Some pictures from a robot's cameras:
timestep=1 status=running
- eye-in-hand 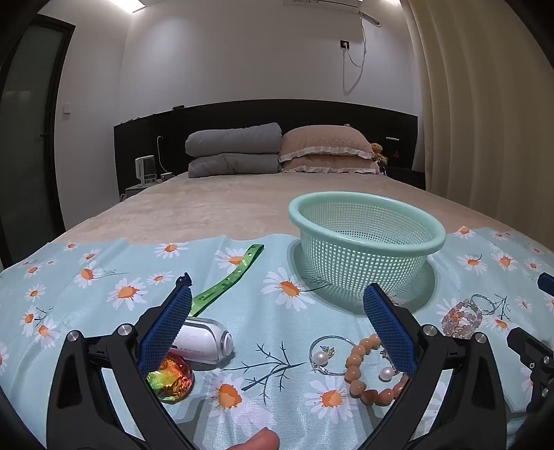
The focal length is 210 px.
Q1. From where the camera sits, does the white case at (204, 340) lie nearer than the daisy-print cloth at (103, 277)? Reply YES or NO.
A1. YES

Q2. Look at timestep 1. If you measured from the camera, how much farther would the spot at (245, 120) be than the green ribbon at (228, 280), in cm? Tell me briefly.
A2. Close to 134.2 centimetres.

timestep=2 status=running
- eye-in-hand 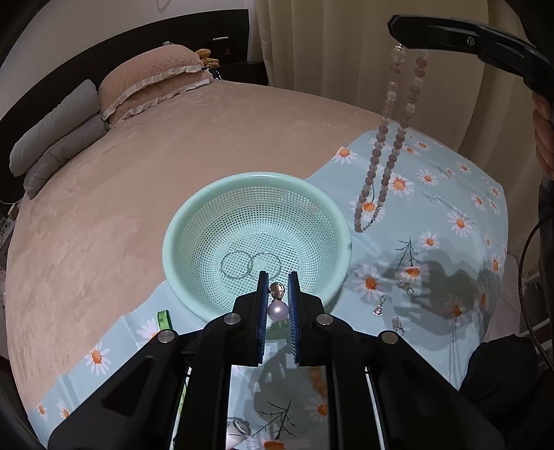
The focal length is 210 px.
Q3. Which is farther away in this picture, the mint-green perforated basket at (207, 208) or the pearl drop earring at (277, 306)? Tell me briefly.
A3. The mint-green perforated basket is the more distant one.

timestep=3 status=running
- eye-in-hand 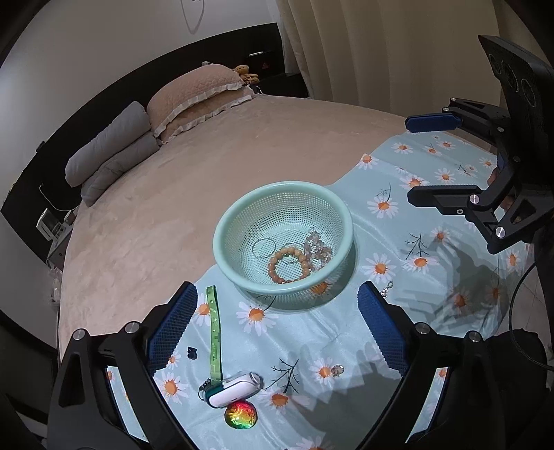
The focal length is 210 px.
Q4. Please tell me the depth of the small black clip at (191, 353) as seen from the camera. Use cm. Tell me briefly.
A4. Approximately 27.0 centimetres.

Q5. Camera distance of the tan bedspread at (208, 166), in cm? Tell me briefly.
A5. Roughly 66.7 centimetres.

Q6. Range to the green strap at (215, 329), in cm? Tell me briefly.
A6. Maybe 29.4 centimetres.

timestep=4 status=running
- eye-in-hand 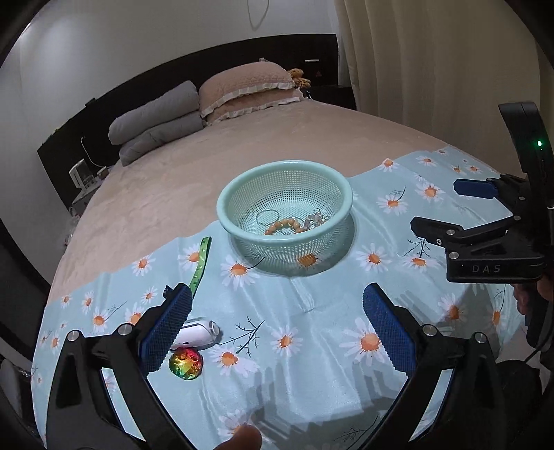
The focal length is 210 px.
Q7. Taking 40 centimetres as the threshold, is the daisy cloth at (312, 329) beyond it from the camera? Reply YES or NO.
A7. NO

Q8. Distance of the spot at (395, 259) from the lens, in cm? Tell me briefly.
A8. It's about 28.3 centimetres away.

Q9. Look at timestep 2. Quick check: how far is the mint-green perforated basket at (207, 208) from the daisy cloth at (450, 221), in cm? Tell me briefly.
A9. Around 42.2 centimetres.

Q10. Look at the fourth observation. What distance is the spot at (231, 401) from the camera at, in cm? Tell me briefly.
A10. About 17.4 centimetres.

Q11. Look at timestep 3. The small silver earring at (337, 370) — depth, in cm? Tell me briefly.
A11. It's roughly 21.9 centimetres from the lens.

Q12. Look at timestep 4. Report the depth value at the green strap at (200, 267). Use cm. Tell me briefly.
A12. The camera is 32.9 centimetres from the green strap at (200, 267).

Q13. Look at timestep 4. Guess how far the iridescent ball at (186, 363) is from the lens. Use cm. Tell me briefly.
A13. The camera is 20.4 centimetres from the iridescent ball at (186, 363).

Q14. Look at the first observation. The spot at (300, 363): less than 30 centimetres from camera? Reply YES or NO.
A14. YES

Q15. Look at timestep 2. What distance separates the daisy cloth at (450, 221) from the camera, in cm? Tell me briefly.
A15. Estimated at 30.4 centimetres.

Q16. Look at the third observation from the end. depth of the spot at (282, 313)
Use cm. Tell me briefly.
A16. It's roughly 11.1 centimetres from the lens.

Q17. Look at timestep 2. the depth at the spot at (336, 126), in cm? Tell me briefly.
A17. Depth: 53.5 centimetres.

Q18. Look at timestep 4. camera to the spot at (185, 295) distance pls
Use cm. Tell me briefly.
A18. Close to 10.0 centimetres.

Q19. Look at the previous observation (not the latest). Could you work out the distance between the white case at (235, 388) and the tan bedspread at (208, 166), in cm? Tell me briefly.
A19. It comes to 63.4 centimetres.

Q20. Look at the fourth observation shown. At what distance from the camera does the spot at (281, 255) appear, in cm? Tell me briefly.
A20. 30.1 centimetres from the camera.

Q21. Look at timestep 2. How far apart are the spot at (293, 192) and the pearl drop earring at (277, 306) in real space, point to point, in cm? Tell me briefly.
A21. The distance is about 19.8 centimetres.

